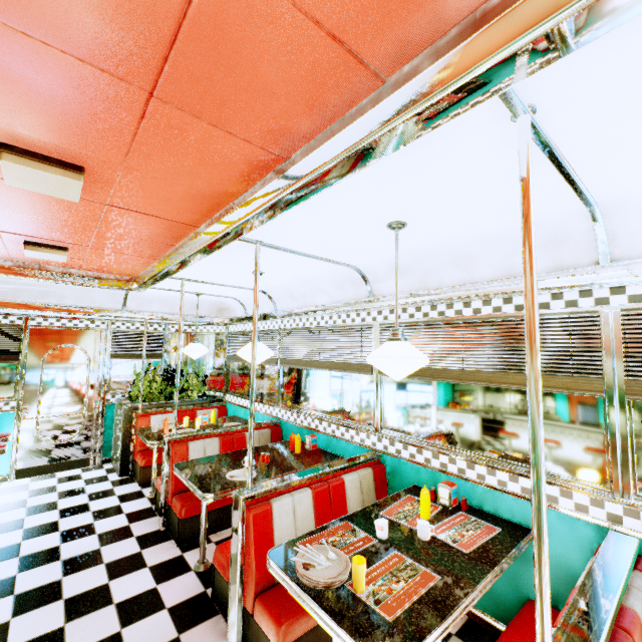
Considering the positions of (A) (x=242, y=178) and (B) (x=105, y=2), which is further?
(A) (x=242, y=178)

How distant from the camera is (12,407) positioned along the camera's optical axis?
526cm

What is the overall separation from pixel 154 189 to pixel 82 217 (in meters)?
0.93

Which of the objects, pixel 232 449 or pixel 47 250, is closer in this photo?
pixel 47 250

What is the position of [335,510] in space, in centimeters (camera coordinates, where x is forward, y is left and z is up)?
(289, -13, -171)

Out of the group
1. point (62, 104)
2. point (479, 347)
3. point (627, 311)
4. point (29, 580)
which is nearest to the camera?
point (62, 104)

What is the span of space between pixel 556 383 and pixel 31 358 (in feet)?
23.9

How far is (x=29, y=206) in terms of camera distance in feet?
7.73

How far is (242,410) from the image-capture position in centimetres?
601

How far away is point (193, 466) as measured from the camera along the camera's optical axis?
350 cm

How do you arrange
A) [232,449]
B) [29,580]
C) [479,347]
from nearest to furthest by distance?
[479,347] → [29,580] → [232,449]

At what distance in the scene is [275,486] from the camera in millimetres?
2631

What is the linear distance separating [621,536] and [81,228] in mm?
4586

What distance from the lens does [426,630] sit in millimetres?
1505

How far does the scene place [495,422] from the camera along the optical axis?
268 centimetres

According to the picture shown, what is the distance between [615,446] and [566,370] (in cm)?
54

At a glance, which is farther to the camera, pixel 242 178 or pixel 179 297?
pixel 179 297

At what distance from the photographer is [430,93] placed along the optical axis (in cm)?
103

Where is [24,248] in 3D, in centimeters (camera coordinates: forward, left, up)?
(314, 290, 71)

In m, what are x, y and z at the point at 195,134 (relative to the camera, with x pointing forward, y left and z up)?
(1.54, 0.60, 0.89)

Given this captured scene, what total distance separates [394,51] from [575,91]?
2.09ft

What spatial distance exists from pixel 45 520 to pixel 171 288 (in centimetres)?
337

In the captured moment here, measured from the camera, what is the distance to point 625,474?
2037 millimetres
